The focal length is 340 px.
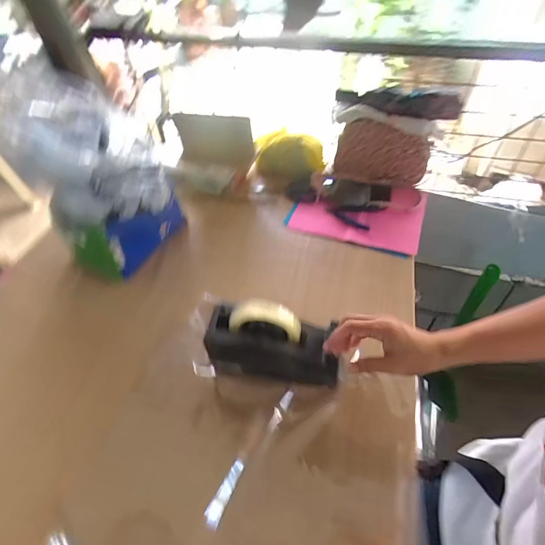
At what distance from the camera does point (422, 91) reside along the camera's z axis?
769 millimetres

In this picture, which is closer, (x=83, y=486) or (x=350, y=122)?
(x=83, y=486)

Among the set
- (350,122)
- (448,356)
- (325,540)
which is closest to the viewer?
(448,356)

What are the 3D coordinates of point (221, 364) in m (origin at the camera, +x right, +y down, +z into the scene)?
(-0.080, 0.143, 0.535)

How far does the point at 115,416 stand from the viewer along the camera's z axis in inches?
30.12

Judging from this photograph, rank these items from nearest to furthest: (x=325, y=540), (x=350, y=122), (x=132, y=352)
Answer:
(x=325, y=540)
(x=132, y=352)
(x=350, y=122)

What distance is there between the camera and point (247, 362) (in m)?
0.524

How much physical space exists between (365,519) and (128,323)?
0.635m

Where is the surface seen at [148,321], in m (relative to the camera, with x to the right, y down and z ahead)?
(-0.278, 0.109, 0.768)

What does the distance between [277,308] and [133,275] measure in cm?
39.3

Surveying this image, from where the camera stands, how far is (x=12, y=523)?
0.626 metres

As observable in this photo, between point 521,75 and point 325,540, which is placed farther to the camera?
point 521,75

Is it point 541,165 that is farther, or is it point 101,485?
point 541,165

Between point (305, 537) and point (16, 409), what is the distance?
2.080 ft

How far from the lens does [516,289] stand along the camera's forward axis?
3.845 ft

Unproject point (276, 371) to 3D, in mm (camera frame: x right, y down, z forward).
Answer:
(7, 151, 525)

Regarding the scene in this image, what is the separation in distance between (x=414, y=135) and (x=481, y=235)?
17.29 inches

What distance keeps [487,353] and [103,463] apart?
2.516 feet

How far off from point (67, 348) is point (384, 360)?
0.671 meters

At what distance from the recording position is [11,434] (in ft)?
2.240

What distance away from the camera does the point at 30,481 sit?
66.9 cm

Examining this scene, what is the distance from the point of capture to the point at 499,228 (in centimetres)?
102.2

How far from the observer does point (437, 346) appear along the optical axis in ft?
1.304
